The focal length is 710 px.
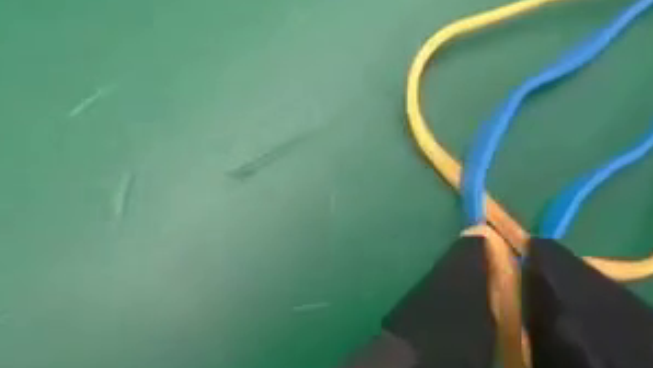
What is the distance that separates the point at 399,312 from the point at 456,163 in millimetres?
50

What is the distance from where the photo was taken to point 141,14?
4.98 inches

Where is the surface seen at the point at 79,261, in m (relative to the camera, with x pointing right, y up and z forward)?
(-0.038, -0.012, 0.119)

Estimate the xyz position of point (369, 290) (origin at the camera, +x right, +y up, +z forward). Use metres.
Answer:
(0.008, -0.018, 0.120)

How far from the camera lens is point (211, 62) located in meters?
0.126

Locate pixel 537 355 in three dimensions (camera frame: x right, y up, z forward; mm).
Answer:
(28, -22, 90)

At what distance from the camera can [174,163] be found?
12.2cm

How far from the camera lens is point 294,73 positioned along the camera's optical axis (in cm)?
12.6

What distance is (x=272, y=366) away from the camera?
4.62 inches

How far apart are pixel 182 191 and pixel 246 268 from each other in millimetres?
16

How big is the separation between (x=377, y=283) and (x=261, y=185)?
26 mm

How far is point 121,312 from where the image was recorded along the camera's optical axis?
0.118 m

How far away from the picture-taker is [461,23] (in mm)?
129

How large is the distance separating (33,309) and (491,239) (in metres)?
0.073

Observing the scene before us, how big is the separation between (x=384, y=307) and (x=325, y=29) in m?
0.050

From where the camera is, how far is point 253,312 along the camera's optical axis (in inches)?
4.67

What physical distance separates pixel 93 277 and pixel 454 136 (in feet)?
0.208

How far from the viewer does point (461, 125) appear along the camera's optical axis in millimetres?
126
